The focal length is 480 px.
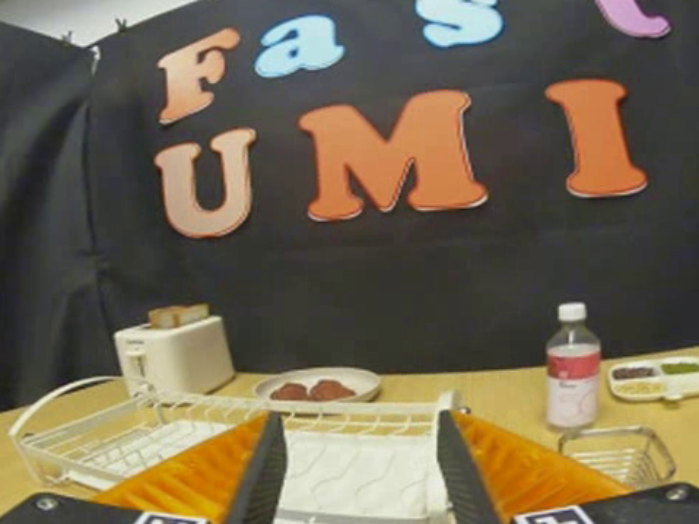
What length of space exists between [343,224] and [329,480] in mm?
562

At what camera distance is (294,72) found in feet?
2.951

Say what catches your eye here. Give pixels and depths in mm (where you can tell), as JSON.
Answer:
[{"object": "white wire dish rack", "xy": [129, 440]}, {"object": "small wire basket", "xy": [620, 451]}, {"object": "clear bottle", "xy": [572, 367]}, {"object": "white divided tray", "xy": [664, 377], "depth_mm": 531}, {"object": "white toaster", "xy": [174, 352], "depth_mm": 675}]

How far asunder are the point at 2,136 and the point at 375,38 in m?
0.896

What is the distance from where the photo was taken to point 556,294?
760mm

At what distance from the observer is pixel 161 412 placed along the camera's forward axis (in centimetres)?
58.3

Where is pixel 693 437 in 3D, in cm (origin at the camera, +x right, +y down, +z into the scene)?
(37.3, 22.0, 38.5)

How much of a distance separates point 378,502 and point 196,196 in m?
0.819

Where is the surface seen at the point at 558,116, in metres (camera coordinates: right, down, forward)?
(0.365, -0.291, 0.744)

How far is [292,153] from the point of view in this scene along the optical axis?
2.965 feet

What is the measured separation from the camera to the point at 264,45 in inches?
36.17

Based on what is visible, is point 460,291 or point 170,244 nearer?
point 460,291

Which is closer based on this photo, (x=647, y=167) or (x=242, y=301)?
(x=647, y=167)

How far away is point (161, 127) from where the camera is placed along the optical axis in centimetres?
100.9

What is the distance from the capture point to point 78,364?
39.53 inches

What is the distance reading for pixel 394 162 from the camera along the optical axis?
84.0 cm

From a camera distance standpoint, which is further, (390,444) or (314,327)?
(314,327)

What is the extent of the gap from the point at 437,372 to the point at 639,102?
0.671 meters
